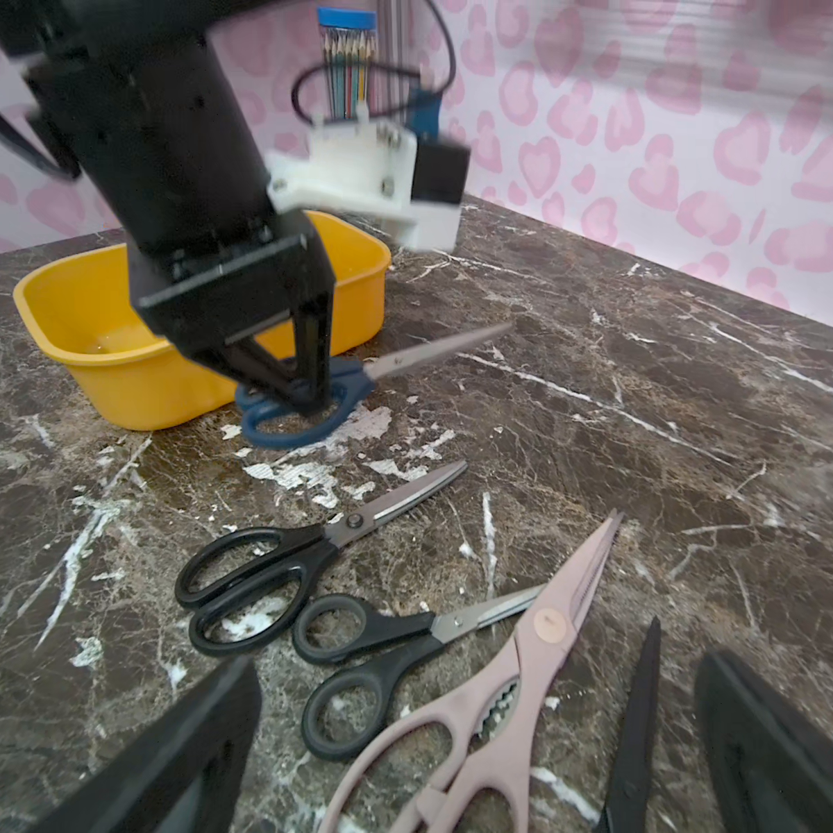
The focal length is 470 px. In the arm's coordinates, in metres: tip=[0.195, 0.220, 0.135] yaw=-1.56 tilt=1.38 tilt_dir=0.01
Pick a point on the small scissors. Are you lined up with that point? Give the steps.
Small scissors: at (375, 675)
Where the gripper would land if lowered vertically: below the picture
Offset right in the picture ≈ -0.038 m
Offset up in the picture ≈ 0.055 m
Picture right, in the arm's axes = (cos(yaw), sin(yaw)) = (cos(-1.56), sin(-1.56)) = (0.011, -1.000)
Picture up, in the arm's axes = (-sin(yaw), cos(yaw)) = (1.000, 0.011)
Move = offset right * picture right + offset up * picture up = -0.038 * (0.011, -1.000) + 0.055 * (1.000, 0.011) = (0.055, 0.039) m
Goal = tip + move = (0.195, 0.220) + (0.055, 0.039) = (0.250, 0.259) m
Distance to move = sqrt(0.055^2 + 0.039^2) = 0.067 m
Lined up (within 0.02 m)? 0.067 >= 0.02, so no
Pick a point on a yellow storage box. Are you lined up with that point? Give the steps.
Yellow storage box: at (144, 386)
Where the gripper would land if lowered vertically: below the picture
Offset right in the picture ≈ -0.199 m
Offset up in the picture ≈ 0.190 m
Picture right, in the arm's axes = (cos(yaw), sin(yaw)) = (cos(-1.56), sin(-1.56)) = (0.011, -1.000)
Picture up, in the arm's axes = (-sin(yaw), cos(yaw)) = (1.000, 0.011)
Move = offset right * picture right + offset up * picture up = -0.199 * (0.011, -1.000) + 0.190 * (1.000, 0.011) = (0.188, 0.201) m
Goal = tip + move = (0.195, 0.220) + (0.188, 0.201) = (0.383, 0.421) m
Distance to move = sqrt(0.188^2 + 0.201^2) = 0.275 m
Lined up (within 0.02 m)? 0.275 >= 0.02, so no
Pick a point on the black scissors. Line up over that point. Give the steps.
Black scissors: at (306, 548)
Where the gripper would land if lowered vertically: below the picture
Offset right in the picture ≈ -0.086 m
Offset up in the picture ≈ 0.115 m
Picture right, in the arm's axes = (cos(yaw), sin(yaw)) = (cos(-1.56), sin(-1.56)) = (0.011, -1.000)
Picture up, in the arm's axes = (-sin(yaw), cos(yaw)) = (1.000, 0.011)
Move = offset right * picture right + offset up * picture up = -0.086 * (0.011, -1.000) + 0.115 * (1.000, 0.011) = (0.114, 0.087) m
Goal = tip + move = (0.195, 0.220) + (0.114, 0.087) = (0.309, 0.307) m
Distance to move = sqrt(0.114^2 + 0.087^2) = 0.143 m
Lined up already (within 0.02 m)? 0.143 >= 0.02, so no
